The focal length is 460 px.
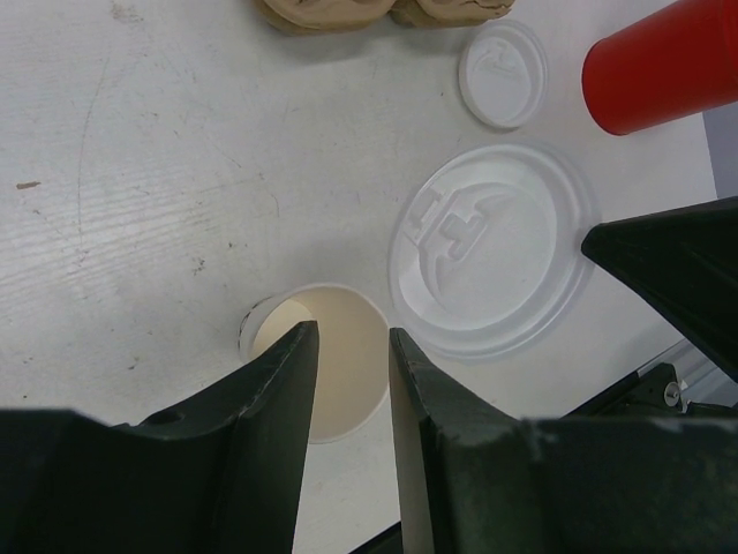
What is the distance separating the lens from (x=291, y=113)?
34.8 centimetres

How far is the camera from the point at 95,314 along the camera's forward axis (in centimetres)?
29.7

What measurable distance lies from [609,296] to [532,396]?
0.150m

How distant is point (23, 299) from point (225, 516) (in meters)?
0.292

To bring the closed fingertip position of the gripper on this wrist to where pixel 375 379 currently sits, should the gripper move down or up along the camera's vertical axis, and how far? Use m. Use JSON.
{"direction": "down", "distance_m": 0.040}

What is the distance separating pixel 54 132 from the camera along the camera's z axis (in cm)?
28.5

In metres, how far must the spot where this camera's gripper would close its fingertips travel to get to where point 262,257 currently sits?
0.209

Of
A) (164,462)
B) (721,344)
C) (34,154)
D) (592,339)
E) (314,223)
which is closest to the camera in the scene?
(164,462)

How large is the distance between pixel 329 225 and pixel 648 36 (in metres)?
0.346

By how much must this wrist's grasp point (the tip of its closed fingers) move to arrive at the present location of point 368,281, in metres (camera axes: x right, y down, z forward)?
(0.006, -0.018, 0.229)

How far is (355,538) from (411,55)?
1.361ft

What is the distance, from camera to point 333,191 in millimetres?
364

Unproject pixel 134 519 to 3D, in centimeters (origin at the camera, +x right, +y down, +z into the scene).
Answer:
(-2.2, 2.3, 4.3)

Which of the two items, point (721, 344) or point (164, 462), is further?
point (721, 344)

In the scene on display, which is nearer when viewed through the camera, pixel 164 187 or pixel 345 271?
pixel 164 187

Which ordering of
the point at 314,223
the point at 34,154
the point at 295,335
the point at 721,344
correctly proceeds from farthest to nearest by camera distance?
the point at 314,223 > the point at 34,154 > the point at 721,344 > the point at 295,335

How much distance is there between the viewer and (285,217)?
34.8 centimetres

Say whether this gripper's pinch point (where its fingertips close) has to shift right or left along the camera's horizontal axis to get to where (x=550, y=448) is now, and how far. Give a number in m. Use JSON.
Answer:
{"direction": "right", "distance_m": 0.018}

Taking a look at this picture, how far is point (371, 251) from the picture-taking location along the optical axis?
37.9 centimetres

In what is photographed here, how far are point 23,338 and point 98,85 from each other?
169 mm

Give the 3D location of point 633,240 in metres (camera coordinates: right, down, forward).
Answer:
(0.100, -0.016, 0.169)

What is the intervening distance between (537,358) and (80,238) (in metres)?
0.411

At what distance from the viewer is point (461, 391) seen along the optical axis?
9.2 cm

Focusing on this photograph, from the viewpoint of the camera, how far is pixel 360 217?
37.4 centimetres

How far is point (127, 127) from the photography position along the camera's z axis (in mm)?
301

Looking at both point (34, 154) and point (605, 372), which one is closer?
point (34, 154)

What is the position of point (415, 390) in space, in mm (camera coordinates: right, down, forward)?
(10, 22, 91)
